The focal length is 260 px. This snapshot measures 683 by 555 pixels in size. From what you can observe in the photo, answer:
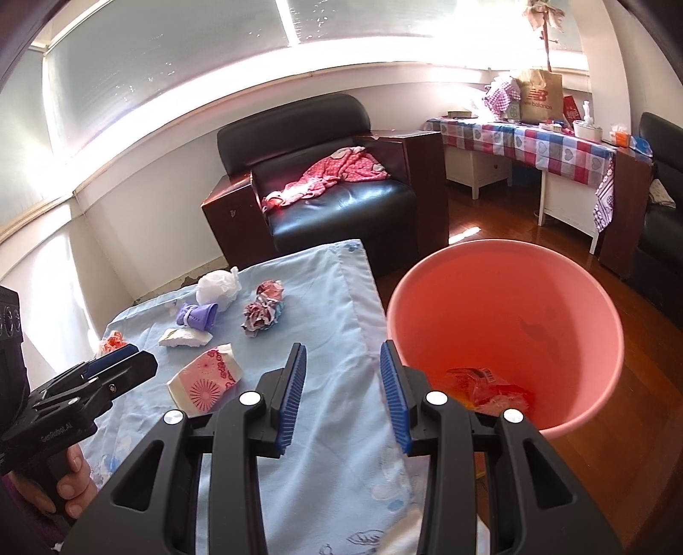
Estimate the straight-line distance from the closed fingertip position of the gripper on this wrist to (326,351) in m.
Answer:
0.12

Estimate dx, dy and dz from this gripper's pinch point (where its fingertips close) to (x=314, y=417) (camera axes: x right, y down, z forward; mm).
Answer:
(-24, 73, 62)

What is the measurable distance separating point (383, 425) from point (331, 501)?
67 mm

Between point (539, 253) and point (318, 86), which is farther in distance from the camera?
point (318, 86)

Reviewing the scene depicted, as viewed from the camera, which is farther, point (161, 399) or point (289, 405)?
point (161, 399)

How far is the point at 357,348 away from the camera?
0.725ft

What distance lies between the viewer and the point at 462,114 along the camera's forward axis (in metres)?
1.38

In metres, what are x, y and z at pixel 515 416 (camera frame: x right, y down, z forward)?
(0.054, 0.042, 0.061)

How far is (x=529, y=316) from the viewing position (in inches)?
10.35

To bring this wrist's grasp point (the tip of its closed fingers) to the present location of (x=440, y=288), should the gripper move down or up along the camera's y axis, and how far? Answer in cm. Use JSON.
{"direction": "up", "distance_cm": 2.9}

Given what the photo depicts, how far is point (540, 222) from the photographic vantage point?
1.09m

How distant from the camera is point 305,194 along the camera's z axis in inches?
39.84

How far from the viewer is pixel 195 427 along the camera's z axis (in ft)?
0.21

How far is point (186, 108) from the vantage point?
3.105 feet

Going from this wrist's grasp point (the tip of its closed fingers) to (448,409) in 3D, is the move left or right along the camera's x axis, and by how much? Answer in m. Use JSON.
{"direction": "right", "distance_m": 0.031}

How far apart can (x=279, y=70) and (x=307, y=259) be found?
1.30 metres

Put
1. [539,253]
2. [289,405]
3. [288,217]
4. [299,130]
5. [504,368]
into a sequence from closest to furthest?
[289,405] → [539,253] → [504,368] → [288,217] → [299,130]

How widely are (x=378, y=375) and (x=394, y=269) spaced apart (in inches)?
35.28

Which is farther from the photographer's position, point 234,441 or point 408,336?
point 408,336

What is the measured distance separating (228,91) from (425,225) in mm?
1189

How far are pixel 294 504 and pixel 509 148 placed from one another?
59.43 inches

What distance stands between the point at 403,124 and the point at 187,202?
4.592ft

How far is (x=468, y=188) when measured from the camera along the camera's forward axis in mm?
1636

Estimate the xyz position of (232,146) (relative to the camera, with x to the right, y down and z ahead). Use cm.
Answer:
(-53.2, -65.0, 106.2)

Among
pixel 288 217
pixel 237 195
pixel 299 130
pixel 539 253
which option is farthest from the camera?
pixel 299 130

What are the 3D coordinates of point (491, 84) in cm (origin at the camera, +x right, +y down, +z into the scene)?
(92.5, -122.3, 108.4)

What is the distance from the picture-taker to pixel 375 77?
3.900 feet
